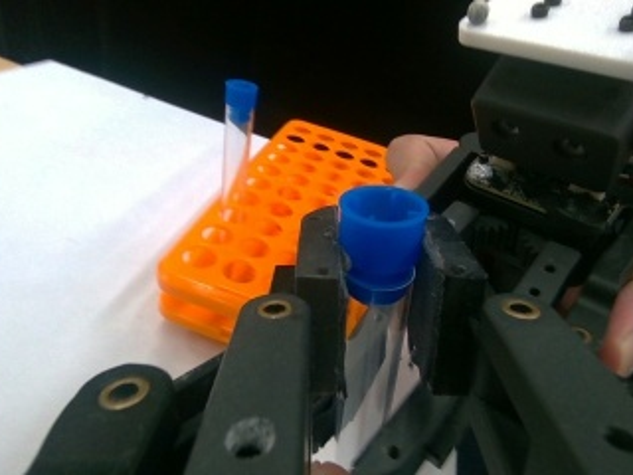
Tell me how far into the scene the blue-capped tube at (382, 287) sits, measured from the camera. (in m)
The distance from the camera to the blue-capped tube at (382, 287) is 0.092 m.
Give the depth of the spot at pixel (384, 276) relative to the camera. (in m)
The range from the camera to the spot at pixel (384, 276) is 0.092 m.
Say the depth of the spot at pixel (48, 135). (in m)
In camera coordinates, the spot at pixel (48, 135) has a depth of 0.374 m.
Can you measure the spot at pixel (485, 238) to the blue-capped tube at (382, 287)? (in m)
The straight-line distance between the spot at pixel (485, 238) and the blue-capped tube at (382, 287) is 0.069 m.
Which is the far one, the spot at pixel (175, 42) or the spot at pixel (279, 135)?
From the camera's viewpoint, the farther of the spot at pixel (175, 42) and the spot at pixel (279, 135) is the spot at pixel (175, 42).
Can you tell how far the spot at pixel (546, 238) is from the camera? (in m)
In camera coordinates, the spot at pixel (546, 238) has a depth of 0.134 m.
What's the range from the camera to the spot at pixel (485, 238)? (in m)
The distance between the lens and the spot at pixel (485, 238) is 0.145 m.
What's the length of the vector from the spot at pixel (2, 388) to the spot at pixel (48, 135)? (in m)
A string stretched from the spot at pixel (2, 388) to the spot at pixel (48, 135) would measure 0.254 m.
